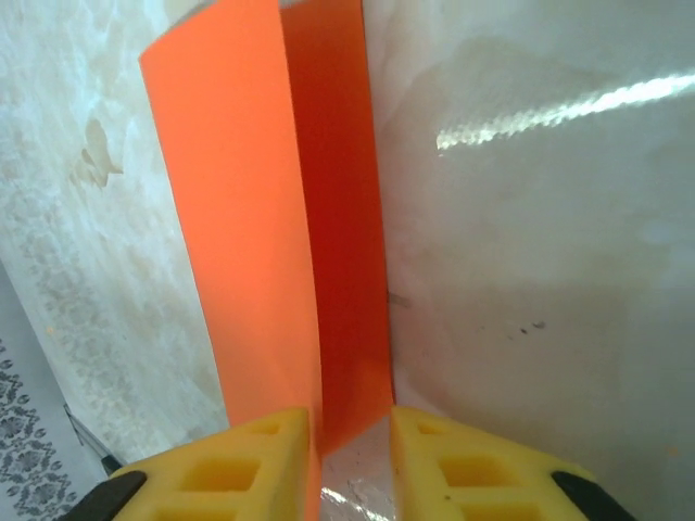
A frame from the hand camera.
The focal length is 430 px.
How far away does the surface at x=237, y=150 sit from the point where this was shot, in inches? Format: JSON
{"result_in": 3.9}
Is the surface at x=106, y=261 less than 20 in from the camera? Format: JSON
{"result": true}
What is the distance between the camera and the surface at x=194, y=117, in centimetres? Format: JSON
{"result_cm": 11.2}
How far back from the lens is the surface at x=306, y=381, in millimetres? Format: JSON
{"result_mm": 103}
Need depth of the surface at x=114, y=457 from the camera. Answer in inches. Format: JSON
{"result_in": 18.5}
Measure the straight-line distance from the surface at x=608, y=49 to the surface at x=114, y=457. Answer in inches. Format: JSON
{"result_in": 22.2}
